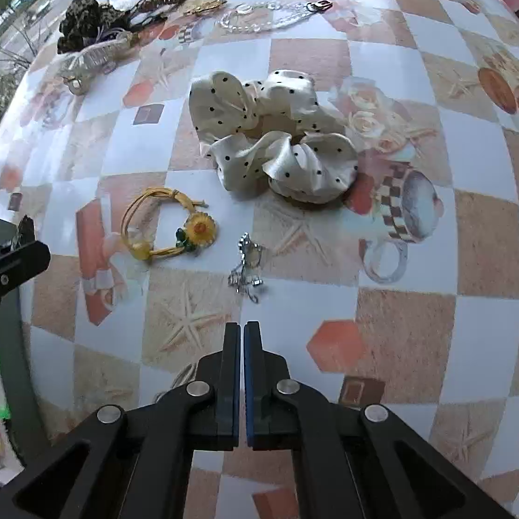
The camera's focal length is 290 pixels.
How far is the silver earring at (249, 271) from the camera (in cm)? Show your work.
Physical size ≈ 3.0 cm
Opposite edges: (243, 294), (257, 244)
Size in the image = √((257 - 243)² + (294 - 244)²) = 52 px
Depth = focal length · physical size / size in the image = 290 · 3.0 / 52 = 16.7 cm
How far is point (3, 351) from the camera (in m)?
0.176
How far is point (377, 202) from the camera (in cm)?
15.2
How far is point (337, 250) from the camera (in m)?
0.154
